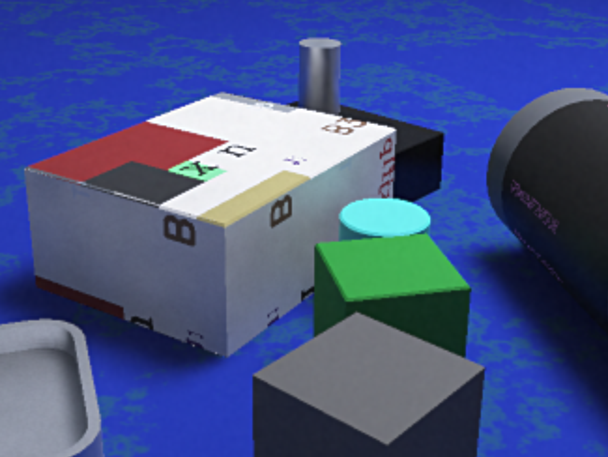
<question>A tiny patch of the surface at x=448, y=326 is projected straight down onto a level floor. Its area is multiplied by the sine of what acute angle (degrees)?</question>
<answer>0°</answer>
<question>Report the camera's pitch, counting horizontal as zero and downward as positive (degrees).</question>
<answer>25°</answer>
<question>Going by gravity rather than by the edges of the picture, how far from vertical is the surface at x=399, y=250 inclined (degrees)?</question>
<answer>90°</answer>
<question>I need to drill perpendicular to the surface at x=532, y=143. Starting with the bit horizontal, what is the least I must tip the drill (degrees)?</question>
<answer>37°</answer>
